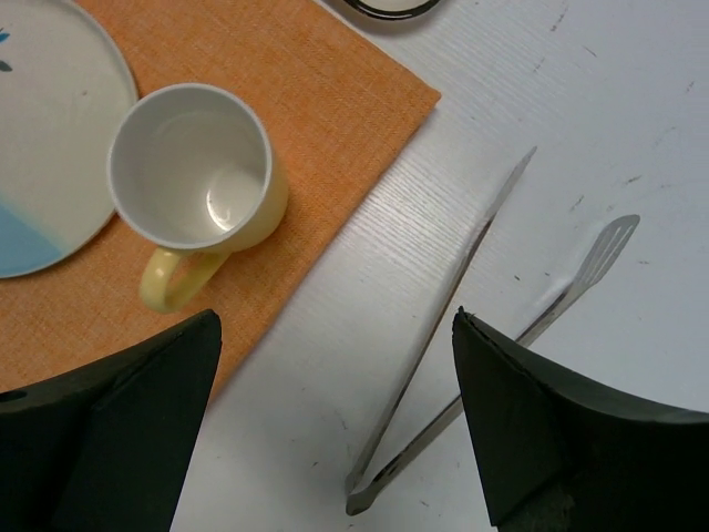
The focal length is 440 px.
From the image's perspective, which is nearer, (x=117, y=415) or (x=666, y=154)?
(x=117, y=415)

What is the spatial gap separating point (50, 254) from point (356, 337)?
0.223m

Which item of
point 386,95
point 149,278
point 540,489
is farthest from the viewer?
point 386,95

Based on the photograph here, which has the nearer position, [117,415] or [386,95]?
[117,415]

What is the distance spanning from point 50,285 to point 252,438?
0.181 meters

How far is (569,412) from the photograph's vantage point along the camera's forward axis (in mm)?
70

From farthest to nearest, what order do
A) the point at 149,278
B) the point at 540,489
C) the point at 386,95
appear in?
the point at 386,95, the point at 149,278, the point at 540,489

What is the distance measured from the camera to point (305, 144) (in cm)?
30.4

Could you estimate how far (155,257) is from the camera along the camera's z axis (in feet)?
0.710

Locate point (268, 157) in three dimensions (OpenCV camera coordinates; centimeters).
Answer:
(-4.1, -5.4, 20.5)

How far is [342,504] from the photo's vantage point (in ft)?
1.011

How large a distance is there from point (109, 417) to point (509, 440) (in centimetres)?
8.3

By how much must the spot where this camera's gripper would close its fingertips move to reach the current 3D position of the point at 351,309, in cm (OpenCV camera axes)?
(0.4, 1.0, 16.1)

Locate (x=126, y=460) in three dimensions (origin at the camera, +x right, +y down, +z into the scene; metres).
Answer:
(-0.047, 0.039, 0.089)

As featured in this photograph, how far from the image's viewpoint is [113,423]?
83 millimetres

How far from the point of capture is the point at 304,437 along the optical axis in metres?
0.309

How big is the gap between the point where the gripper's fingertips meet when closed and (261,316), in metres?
0.157

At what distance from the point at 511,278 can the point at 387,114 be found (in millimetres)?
144

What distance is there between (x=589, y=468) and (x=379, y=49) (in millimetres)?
292

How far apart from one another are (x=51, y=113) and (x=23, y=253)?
0.330 ft

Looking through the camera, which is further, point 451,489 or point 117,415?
point 451,489

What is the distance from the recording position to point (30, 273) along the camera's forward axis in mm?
298

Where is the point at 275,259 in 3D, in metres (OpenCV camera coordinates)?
(-0.055, -0.009, 0.300)

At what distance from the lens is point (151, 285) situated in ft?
0.705

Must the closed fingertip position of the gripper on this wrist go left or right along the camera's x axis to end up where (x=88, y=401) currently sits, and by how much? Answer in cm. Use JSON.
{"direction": "left", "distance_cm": 4.1}

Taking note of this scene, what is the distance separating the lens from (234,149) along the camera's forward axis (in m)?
0.267

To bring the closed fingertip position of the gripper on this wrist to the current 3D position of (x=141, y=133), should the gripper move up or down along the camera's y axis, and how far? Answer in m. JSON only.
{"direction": "up", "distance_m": 0.087}
